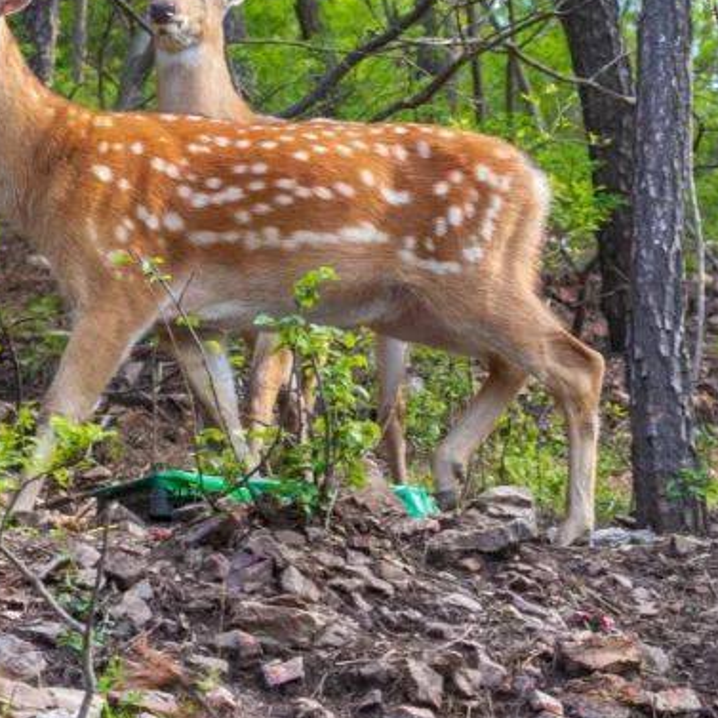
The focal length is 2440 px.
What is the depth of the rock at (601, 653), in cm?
668.8
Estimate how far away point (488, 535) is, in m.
7.668
